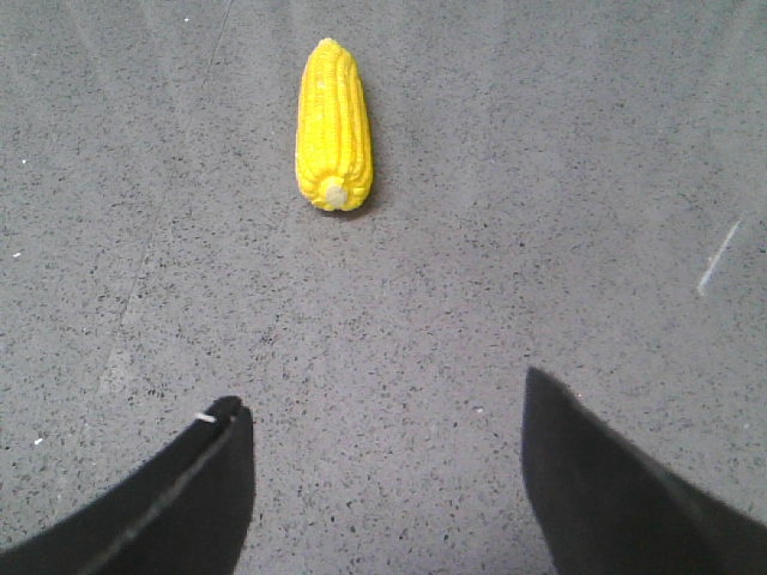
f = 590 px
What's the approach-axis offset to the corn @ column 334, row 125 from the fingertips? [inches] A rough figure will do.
11 inches
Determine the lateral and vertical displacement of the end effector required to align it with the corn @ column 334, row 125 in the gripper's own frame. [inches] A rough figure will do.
1 inch left, then 1 inch up
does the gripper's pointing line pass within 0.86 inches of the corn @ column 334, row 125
no
